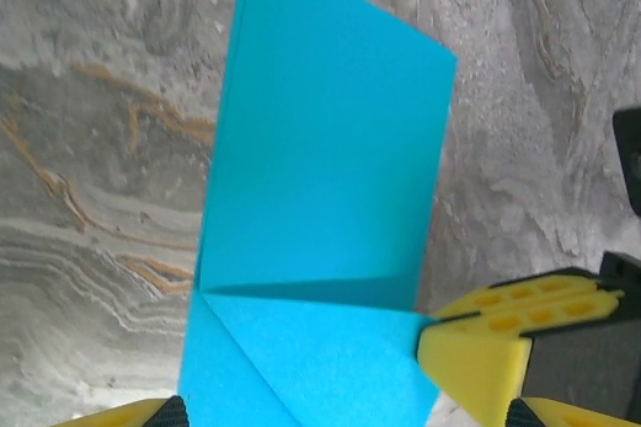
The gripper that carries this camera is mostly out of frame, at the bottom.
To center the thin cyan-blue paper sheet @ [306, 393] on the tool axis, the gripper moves 0.5 inches to the left and 1.6 inches down.
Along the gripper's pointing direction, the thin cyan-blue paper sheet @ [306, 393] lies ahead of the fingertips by 2.1 inches.
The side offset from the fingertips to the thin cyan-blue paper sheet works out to 0.5 inches to the left.
